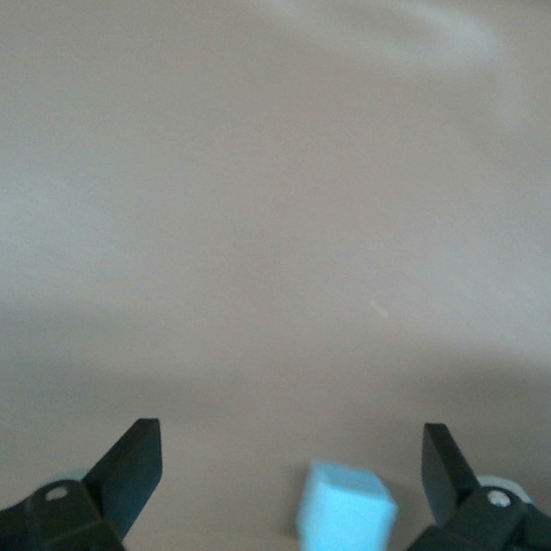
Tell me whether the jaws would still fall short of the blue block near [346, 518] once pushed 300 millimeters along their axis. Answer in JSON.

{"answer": false}

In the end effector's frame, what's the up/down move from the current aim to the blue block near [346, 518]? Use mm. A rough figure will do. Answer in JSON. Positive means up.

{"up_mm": -155}

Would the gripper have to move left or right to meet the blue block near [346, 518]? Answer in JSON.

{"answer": "right"}

